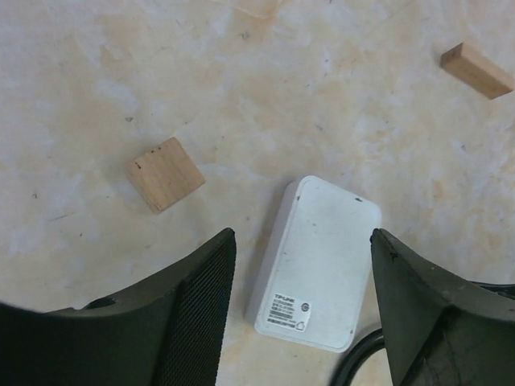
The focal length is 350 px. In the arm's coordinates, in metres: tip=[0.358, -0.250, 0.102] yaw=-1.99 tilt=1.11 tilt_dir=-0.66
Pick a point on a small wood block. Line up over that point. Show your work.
Small wood block: pixel (164, 174)
Going straight down, the gripper lands at: (246, 245)
Offset right in the image ≈ -0.056 m
Offset up in the image ≈ 0.034 m
Image right, in the arm's axes = (cos(yaw), sin(yaw)) = (cos(-1.99), sin(-1.99)) = (-0.407, -0.913)
Image up, in the arm's axes = (-sin(yaw), cos(yaw)) = (0.913, -0.407)
Move = offset right * image right + offset up * image up = -0.056 * (-0.407, -0.913) + 0.034 * (0.913, -0.407) = (0.054, 0.037) m
Goal = tip + move = (0.358, -0.250) + (0.054, 0.037) = (0.412, -0.213) m
Length of the move = sqrt(0.054^2 + 0.037^2) = 0.065 m
Lined up before moving (within 0.02 m)? 0.065 >= 0.02, so no
